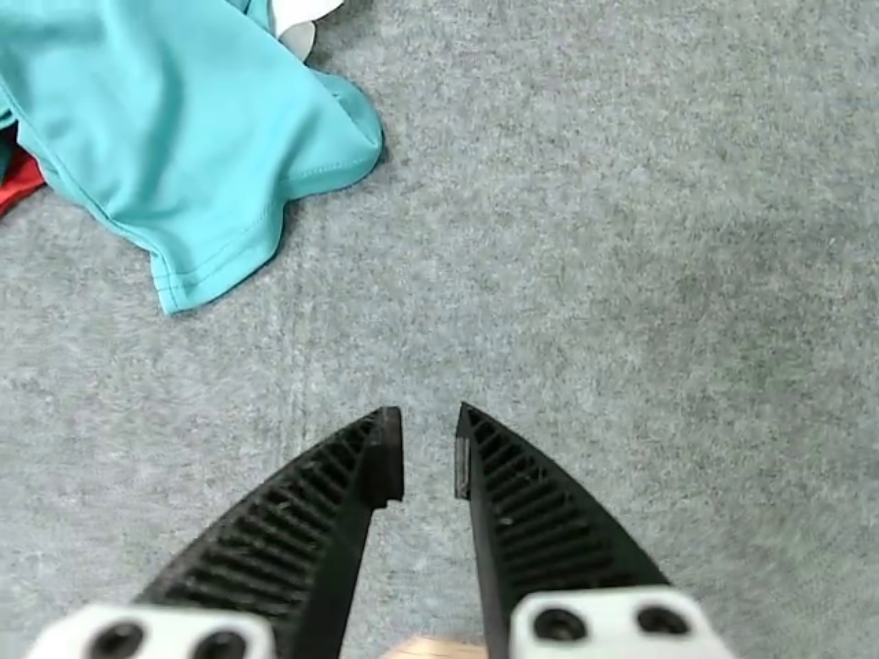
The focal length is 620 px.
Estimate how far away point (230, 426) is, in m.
0.31
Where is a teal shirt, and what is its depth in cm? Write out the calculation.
Position in the image: (180, 124)
Endpoints: (33, 157), (379, 157)
Size in the image = 379 - 33 = 346 px
True size ≈ 16.0 cm
Depth = focal length · true size / size in the image = 620 · 16.0 / 346 = 28.7 cm
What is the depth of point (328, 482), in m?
0.11
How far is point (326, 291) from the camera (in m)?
0.31
